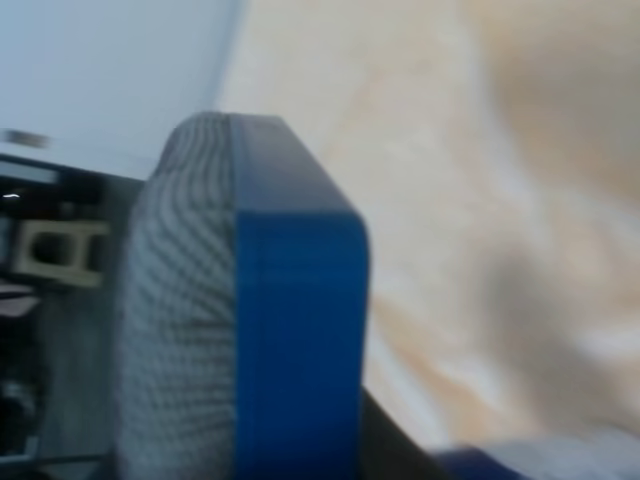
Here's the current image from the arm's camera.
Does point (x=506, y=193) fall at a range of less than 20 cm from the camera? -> No
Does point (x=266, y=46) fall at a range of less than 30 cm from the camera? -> No
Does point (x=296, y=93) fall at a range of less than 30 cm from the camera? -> No
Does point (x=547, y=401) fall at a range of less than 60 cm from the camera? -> Yes
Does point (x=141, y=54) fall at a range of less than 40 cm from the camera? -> No
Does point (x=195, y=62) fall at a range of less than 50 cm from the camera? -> No
